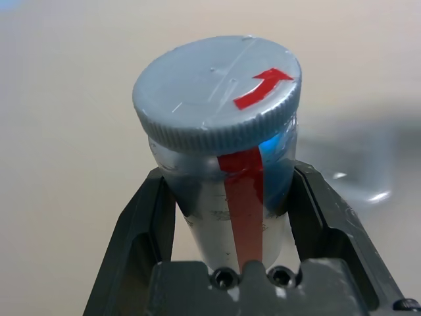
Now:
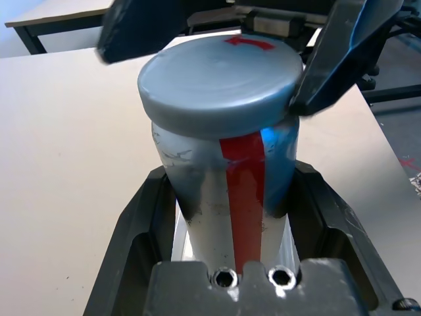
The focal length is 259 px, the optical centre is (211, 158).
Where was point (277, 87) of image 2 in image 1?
moved
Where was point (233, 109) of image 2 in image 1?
moved
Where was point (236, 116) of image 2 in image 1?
moved
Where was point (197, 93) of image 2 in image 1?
moved
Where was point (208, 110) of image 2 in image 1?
moved
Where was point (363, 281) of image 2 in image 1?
on the gripper
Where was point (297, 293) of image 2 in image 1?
on the gripper
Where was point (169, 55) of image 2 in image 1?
moved
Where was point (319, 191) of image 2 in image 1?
on the gripper
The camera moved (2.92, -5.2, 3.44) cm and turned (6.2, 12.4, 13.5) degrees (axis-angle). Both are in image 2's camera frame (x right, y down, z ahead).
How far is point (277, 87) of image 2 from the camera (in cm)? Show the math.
Same point in image 1: it moved, so can't triangulate
Estimated depth ≈ 7.9 cm
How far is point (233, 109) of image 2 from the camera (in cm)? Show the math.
Same point in image 1: it moved, so can't triangulate
Estimated depth ≈ 7.6 cm
